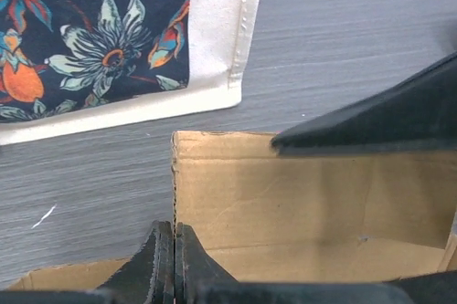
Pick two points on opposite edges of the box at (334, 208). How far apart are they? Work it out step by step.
Actual span ≈ 13.9 cm
Edges: (173, 205), (456, 211)
Apparent span = √((456 − 173)² + (211 − 205)²) = 283 px
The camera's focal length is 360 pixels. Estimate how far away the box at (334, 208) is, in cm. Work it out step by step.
Distance from the camera = focal length × actual span ÷ apparent span = 360 × 13.9 ÷ 283 = 17.7 cm
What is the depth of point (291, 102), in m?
0.36
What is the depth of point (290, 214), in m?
0.18
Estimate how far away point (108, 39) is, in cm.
23.6
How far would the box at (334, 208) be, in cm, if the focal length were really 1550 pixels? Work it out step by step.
Distance from the camera = focal length × actual span ÷ apparent span = 1550 × 13.9 ÷ 283 = 76.1 cm
